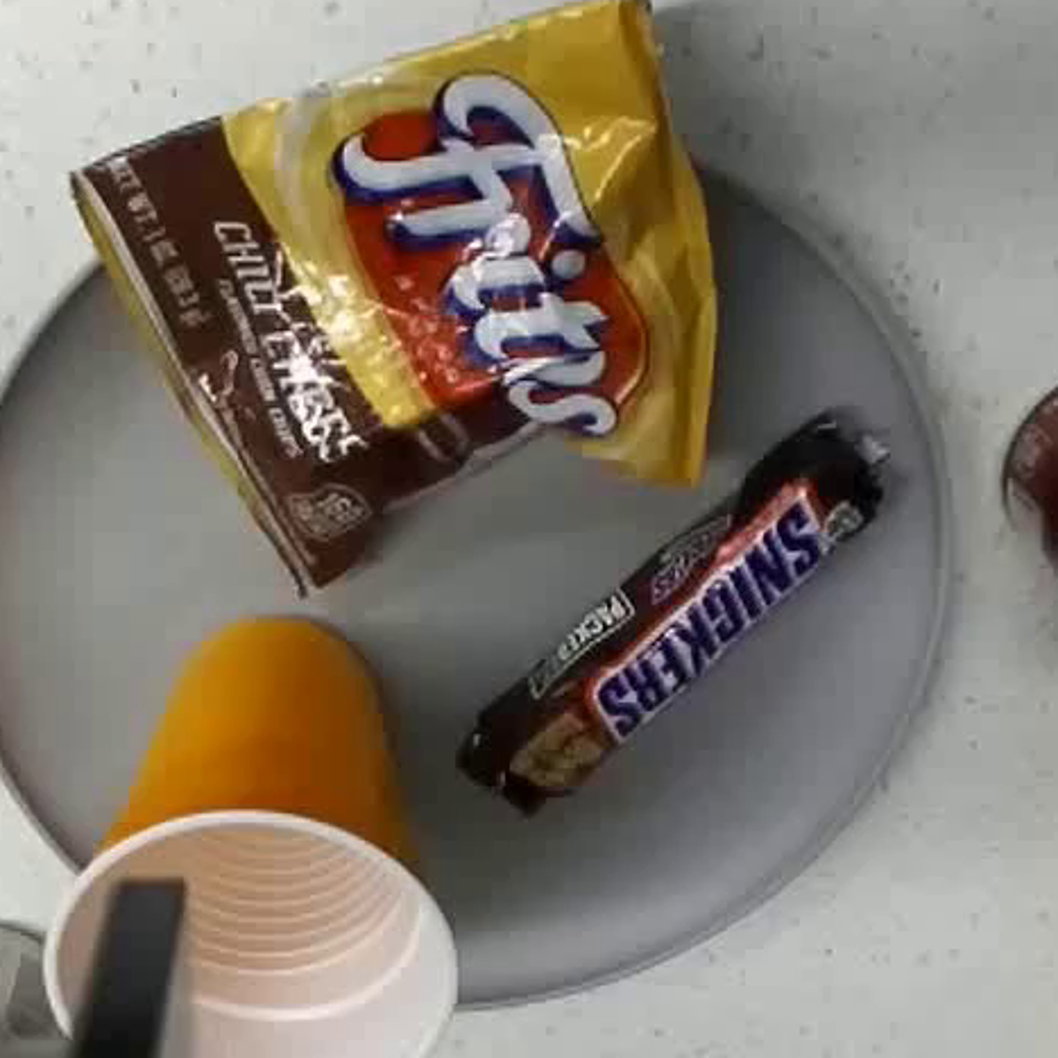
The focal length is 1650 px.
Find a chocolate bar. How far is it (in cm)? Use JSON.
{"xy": [719, 578], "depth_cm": 41.8}
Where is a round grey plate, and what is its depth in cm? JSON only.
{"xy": [114, 556], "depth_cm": 44.6}
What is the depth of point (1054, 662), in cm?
47.0
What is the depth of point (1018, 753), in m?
0.485
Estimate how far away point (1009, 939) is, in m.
0.521
